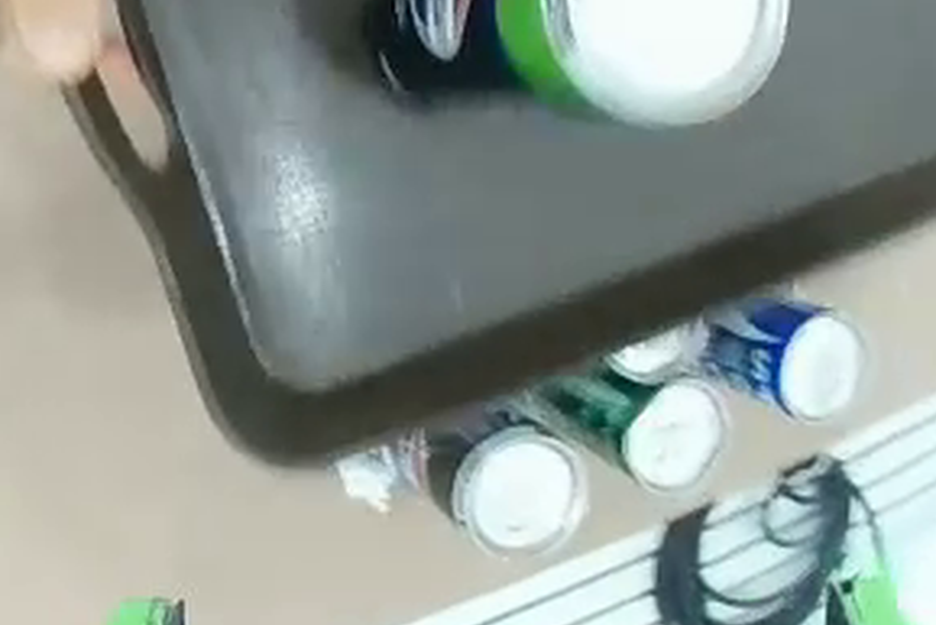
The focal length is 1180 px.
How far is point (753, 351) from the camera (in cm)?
51.0
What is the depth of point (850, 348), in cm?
50.1
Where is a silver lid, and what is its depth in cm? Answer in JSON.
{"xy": [516, 497], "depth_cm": 46.1}
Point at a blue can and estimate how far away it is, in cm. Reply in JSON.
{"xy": [791, 357], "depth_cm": 49.0}
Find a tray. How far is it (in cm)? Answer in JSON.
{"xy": [396, 270], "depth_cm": 41.9}
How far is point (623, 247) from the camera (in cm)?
44.4
